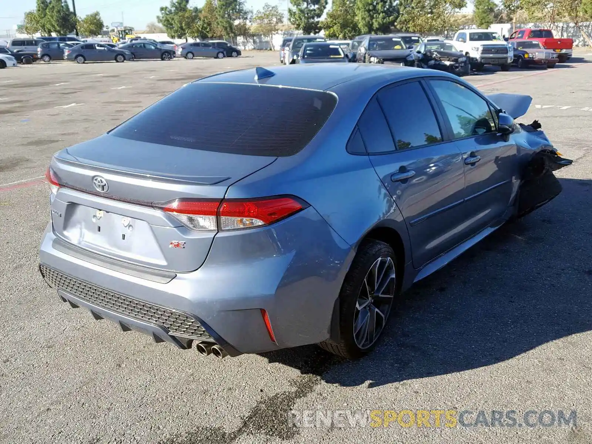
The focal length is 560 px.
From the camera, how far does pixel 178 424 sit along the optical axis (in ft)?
9.23

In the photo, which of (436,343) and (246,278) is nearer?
(246,278)

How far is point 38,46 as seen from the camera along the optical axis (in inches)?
1757

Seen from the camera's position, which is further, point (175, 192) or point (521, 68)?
point (521, 68)

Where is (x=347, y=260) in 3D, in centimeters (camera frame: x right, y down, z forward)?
(27, 20, 295)

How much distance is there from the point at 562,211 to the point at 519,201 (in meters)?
1.22

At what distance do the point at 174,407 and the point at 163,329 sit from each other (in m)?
0.46

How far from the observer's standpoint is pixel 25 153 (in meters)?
9.38

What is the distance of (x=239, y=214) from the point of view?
2.61 meters

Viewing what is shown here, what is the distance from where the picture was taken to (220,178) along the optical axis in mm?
2666

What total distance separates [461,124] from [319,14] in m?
73.3

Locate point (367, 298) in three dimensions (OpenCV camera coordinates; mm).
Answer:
(417, 441, 3268)

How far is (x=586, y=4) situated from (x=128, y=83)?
3710cm

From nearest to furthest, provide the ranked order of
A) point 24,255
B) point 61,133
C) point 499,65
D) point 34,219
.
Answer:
point 24,255 < point 34,219 < point 61,133 < point 499,65

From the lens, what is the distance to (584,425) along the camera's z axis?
9.12 ft

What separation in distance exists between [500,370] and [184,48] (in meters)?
51.3

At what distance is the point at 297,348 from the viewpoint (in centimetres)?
349

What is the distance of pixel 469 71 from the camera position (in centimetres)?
2431

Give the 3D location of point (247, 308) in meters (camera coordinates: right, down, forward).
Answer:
(-0.23, 0.41, 2.65)

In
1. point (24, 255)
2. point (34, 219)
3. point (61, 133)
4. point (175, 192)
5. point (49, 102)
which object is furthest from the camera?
point (49, 102)

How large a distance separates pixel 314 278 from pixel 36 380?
171cm

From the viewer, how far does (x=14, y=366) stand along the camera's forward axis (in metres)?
3.31

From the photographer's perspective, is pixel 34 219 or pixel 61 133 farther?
pixel 61 133
